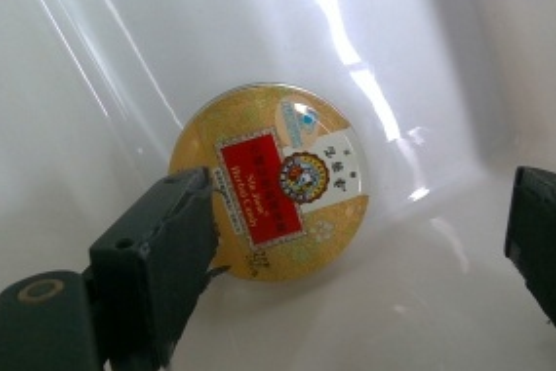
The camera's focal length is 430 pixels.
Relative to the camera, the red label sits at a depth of 148 millimeters.
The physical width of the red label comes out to 16 millimeters.
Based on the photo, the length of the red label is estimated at 37 millimeters.
